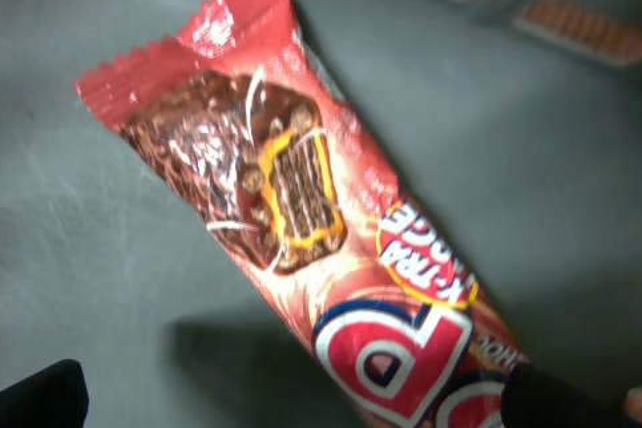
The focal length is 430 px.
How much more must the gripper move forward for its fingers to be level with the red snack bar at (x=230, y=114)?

2.6 centimeters

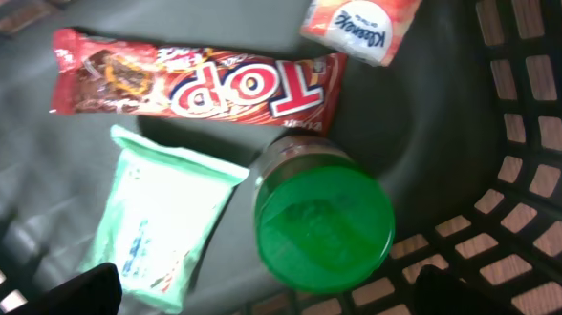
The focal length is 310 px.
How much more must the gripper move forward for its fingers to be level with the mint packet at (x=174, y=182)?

10.2 centimeters

